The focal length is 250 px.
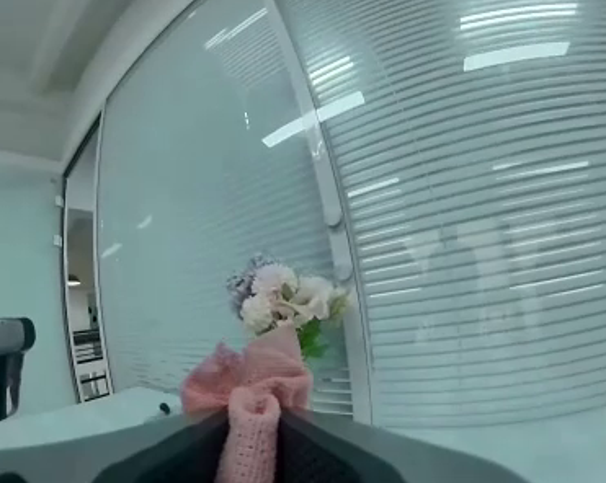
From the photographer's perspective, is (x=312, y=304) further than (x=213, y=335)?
No

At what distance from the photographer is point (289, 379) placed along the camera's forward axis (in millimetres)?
102

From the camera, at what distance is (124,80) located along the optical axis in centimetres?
105.9

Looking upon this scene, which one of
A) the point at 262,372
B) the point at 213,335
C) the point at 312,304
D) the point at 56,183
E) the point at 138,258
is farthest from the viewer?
the point at 56,183

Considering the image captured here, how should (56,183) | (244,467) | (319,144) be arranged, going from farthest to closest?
(56,183) > (319,144) > (244,467)

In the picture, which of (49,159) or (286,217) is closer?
(286,217)

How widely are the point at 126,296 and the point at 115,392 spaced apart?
506mm

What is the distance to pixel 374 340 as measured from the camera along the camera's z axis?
16.54 inches

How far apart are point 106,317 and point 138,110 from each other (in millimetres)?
957

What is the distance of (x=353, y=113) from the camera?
19.47 inches

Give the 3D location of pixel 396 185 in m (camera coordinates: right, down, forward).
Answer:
(0.166, -0.102, 0.444)

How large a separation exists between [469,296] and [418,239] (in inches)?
4.88

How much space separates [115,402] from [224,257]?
22.49 inches

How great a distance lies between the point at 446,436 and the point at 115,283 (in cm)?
114.8

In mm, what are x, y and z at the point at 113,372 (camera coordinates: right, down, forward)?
(-828, 566, 783)

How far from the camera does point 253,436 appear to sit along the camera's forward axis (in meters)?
0.074

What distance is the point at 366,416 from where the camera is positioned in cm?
37.9

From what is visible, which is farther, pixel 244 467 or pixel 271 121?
pixel 271 121

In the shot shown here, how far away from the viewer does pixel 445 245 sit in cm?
39.8

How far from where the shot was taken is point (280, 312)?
29.6 cm

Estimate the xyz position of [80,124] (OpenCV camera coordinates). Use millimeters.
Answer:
(-1576, -963, 1341)

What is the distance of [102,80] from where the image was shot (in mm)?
1265

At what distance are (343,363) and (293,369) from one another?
378mm
